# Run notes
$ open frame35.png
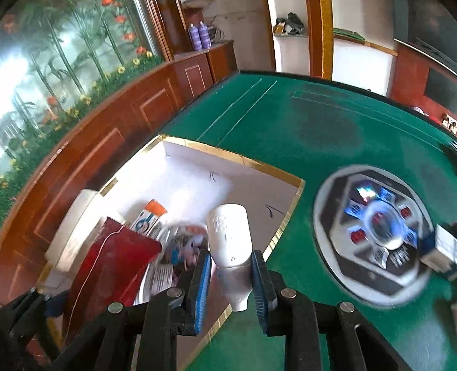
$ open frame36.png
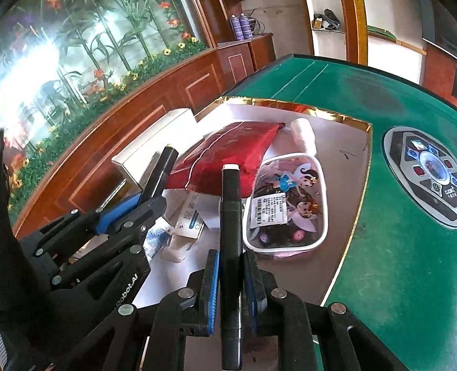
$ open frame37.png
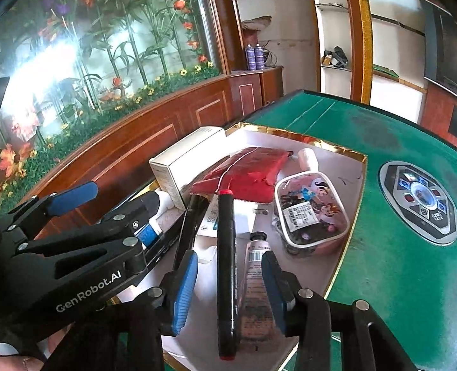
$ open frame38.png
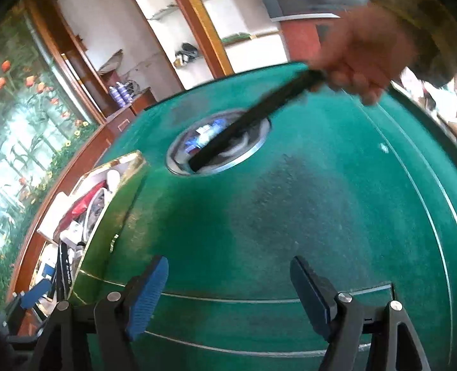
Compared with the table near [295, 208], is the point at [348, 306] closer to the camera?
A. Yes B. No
A. Yes
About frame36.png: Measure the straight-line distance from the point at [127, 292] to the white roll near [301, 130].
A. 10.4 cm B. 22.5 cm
B. 22.5 cm
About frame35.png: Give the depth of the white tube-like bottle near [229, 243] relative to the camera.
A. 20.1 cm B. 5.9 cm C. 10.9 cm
C. 10.9 cm
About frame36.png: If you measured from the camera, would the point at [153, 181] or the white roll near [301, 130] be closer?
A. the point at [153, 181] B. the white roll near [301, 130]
A. the point at [153, 181]
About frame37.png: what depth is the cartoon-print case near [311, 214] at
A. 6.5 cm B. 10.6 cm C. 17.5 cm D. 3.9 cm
C. 17.5 cm
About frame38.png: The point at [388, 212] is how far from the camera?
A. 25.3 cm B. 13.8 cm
B. 13.8 cm
